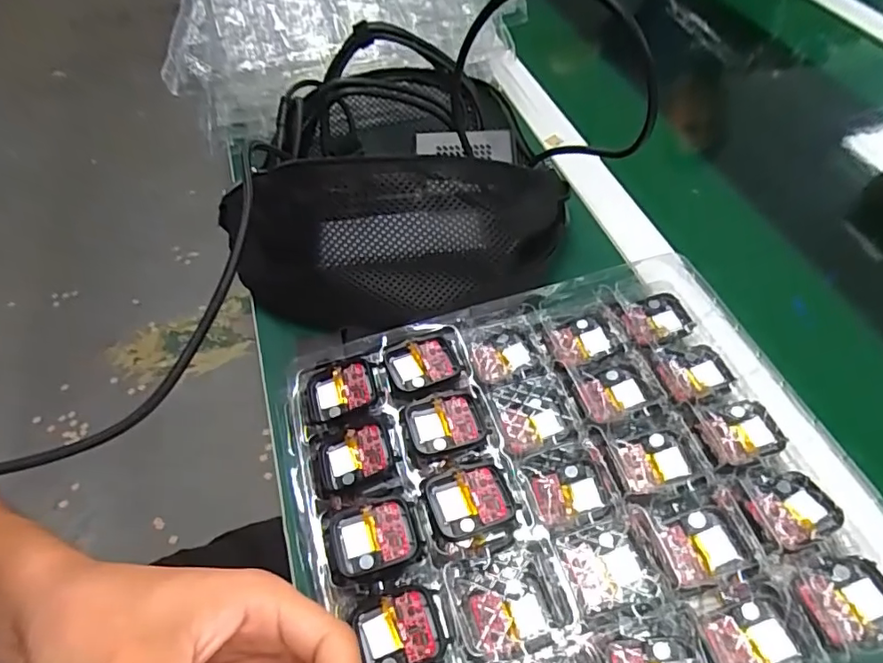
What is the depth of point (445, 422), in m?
0.32
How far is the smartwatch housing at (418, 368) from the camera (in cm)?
34.3
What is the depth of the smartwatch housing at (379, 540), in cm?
29.0
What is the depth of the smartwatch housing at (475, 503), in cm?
29.3
